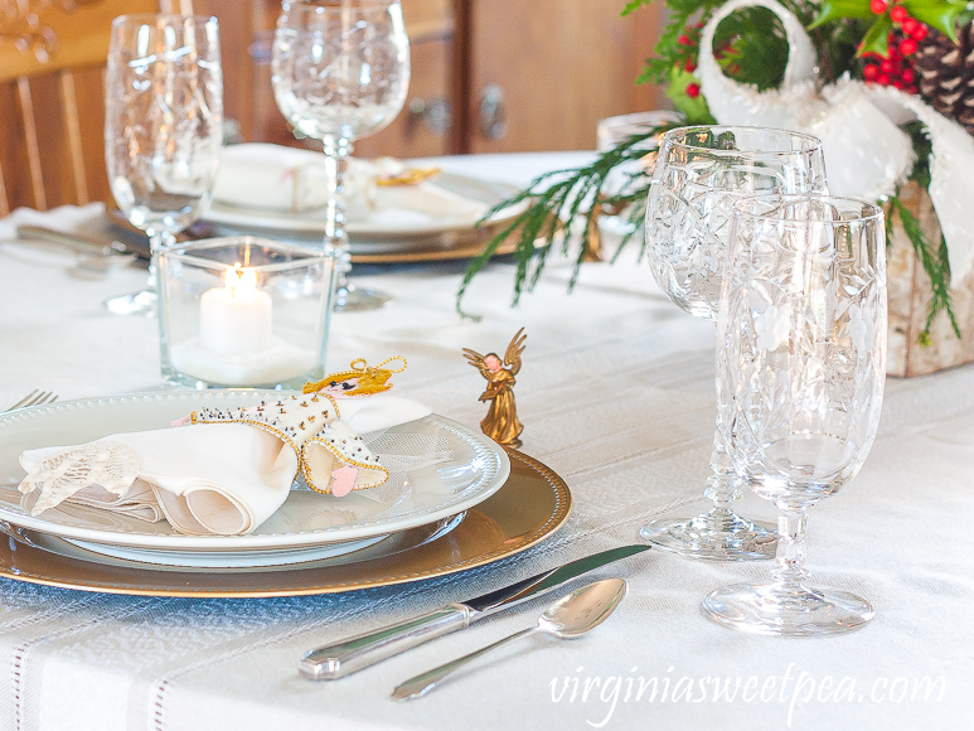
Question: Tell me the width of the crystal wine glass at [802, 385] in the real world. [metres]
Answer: Maybe 0.072 metres.

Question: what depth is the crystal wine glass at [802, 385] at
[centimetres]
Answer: It's roughly 91.5 centimetres from the lens.

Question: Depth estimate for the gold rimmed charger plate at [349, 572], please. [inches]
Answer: Its depth is about 37.2 inches.

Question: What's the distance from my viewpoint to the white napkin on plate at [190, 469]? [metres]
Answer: The white napkin on plate at [190, 469] sits about 0.973 metres away.

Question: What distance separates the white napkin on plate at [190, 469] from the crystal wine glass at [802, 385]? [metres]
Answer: approx 0.282 metres

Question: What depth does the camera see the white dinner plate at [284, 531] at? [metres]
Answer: Roughly 0.972 metres from the viewpoint.

